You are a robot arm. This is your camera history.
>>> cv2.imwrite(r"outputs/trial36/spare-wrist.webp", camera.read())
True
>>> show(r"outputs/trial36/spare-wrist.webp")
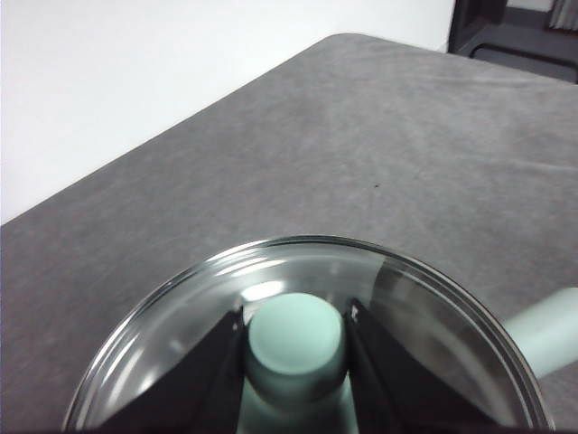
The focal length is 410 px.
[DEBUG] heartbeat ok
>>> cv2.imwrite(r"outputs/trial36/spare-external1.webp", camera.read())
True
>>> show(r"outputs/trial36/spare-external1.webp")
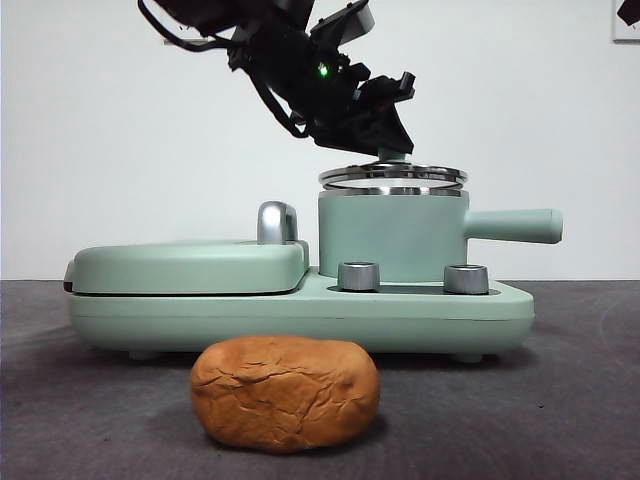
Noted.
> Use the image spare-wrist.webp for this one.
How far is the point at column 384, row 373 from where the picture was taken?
8.2 cm
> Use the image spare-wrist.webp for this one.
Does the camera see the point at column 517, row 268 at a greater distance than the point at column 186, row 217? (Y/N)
N
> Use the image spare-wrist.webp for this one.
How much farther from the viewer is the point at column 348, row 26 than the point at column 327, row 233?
40.4 cm
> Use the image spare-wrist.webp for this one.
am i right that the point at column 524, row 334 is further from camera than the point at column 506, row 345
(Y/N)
Y
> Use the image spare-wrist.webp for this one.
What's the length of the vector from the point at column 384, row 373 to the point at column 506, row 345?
9.8 cm
